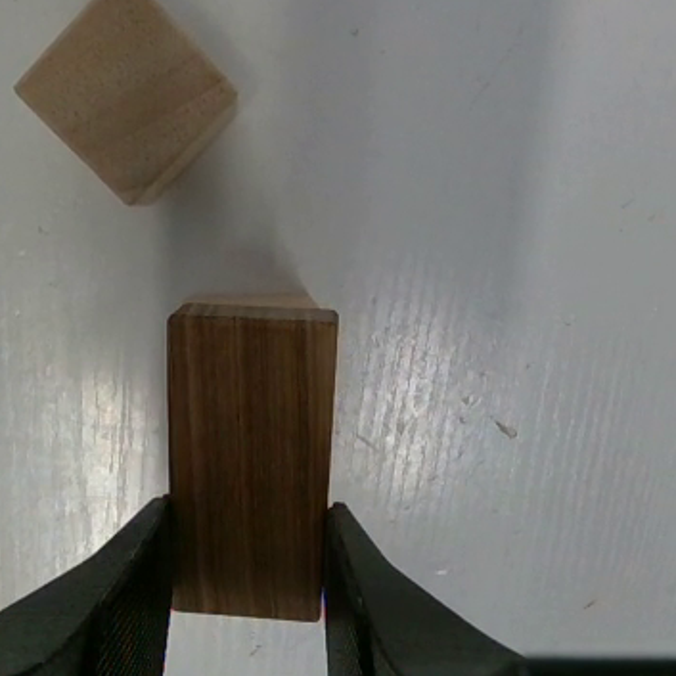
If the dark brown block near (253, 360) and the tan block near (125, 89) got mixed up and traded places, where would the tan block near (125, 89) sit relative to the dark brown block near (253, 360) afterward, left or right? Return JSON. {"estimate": "right"}
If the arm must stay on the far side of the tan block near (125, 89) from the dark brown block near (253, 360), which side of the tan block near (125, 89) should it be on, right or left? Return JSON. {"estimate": "left"}
